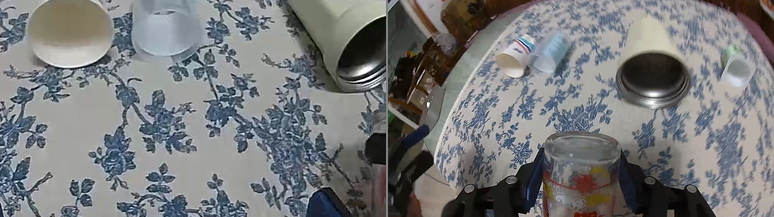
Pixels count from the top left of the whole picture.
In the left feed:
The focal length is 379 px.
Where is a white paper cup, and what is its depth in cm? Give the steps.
Position in the image: (70, 23)
Opposite edges: (26, 39), (101, 2)
Apparent size = sqrt((101 - 26)^2 + (39 - 2)^2) = 84 px
Real size ≈ 6.7 cm
Distance from the camera = focal length * real size / apparent size = 379 * 6.7 / 84 = 30.2 cm
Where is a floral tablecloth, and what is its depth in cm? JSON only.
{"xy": [94, 137], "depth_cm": 27.2}
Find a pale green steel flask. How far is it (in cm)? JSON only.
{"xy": [346, 29], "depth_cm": 28.8}
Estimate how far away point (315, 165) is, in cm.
27.4
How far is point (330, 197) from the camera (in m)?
0.103
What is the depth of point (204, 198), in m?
0.248
